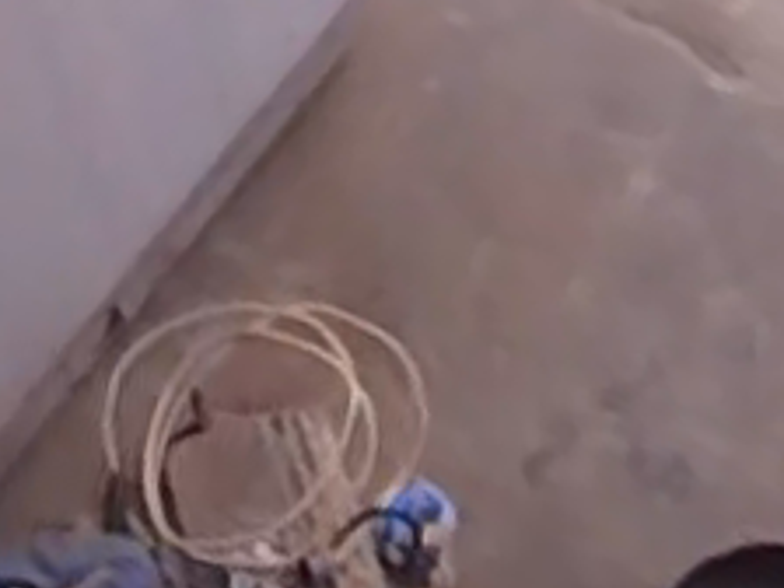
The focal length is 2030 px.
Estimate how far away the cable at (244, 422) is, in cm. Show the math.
Edges: (98, 435), (428, 435)
True span ≈ 22.6 cm
Span in the image = 428 - 98 = 330 px
Depth = focal length × true span / span in the image = 2030 × 22.6 / 330 = 139.0 cm
